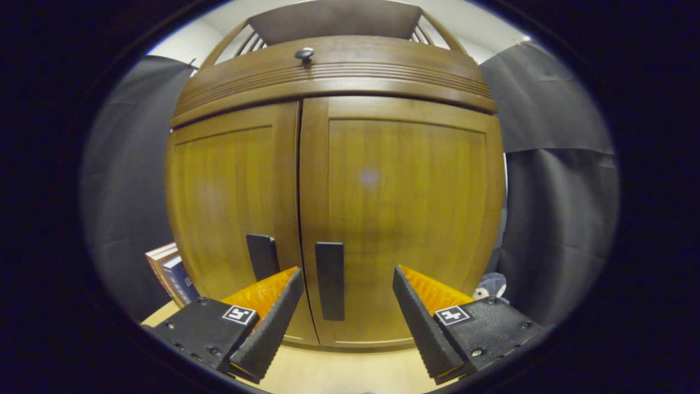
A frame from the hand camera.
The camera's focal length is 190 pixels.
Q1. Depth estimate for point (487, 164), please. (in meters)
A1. 0.185

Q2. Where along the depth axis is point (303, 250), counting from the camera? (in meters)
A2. 0.214

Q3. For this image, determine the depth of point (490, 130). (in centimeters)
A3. 17.6

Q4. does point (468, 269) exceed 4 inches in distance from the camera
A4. Yes

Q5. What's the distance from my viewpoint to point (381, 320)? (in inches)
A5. 9.2

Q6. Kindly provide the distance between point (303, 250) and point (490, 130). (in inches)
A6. 12.4

